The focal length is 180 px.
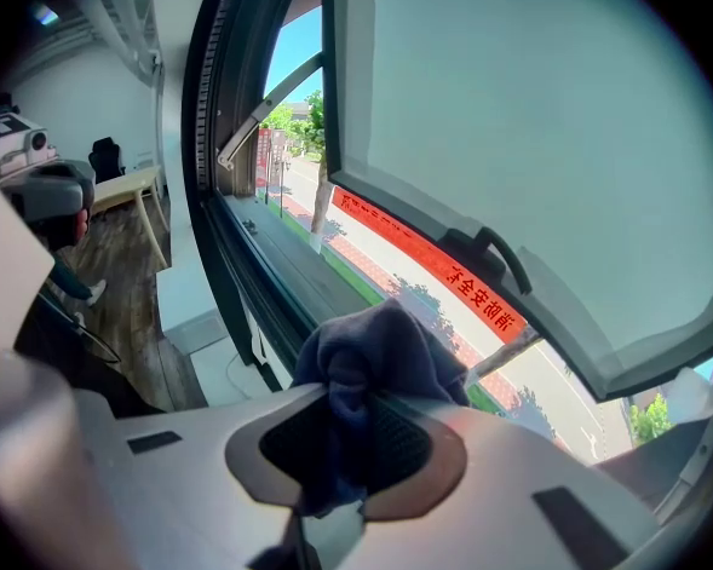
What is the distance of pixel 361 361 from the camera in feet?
0.309

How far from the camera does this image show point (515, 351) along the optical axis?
8.847 feet

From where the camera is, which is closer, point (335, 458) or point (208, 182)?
point (335, 458)

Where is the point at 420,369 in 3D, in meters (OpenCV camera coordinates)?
(0.035, 0.045, 0.090)

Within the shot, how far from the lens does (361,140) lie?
35.5 cm

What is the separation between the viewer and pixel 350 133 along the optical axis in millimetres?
363

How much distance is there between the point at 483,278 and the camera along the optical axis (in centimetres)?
28.6

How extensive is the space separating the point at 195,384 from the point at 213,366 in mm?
156

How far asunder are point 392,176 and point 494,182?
0.200 meters

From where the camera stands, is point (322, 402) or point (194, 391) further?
point (194, 391)

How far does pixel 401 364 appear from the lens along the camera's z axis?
0.306ft

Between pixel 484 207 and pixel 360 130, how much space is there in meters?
0.305

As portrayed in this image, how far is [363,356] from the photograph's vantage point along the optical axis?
0.308ft

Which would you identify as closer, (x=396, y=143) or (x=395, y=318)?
(x=395, y=318)

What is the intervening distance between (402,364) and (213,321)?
3.284ft

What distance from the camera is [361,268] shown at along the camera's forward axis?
368.4 cm

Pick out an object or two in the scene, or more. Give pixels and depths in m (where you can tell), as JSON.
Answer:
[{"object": "cloth", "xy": [383, 350], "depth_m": 0.096}, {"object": "frame rail", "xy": [256, 270]}]

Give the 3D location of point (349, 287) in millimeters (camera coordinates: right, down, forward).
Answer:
(-9, 3, 235)
